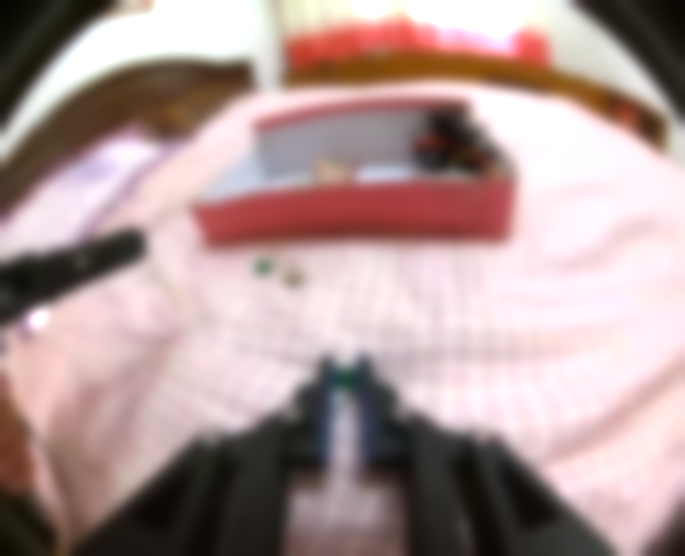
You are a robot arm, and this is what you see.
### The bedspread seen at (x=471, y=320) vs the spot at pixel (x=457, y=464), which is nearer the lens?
I'd say the spot at pixel (x=457, y=464).

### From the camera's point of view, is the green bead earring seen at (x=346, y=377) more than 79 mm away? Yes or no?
yes

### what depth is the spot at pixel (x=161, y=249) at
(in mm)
Close to 241 mm.

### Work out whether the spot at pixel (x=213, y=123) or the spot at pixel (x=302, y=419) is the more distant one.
The spot at pixel (x=213, y=123) is deeper.

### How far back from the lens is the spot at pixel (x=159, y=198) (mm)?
382 mm, roughly.

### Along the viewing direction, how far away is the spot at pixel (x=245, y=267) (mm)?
Roughly 179 mm from the viewpoint.

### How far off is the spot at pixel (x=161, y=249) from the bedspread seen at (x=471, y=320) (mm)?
Straight line: 302 mm.

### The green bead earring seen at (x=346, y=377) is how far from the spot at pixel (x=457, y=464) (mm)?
Straight line: 60 mm.

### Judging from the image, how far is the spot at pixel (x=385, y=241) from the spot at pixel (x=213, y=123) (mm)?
~873 mm

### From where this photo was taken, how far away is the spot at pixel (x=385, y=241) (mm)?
Looks like 170 mm.

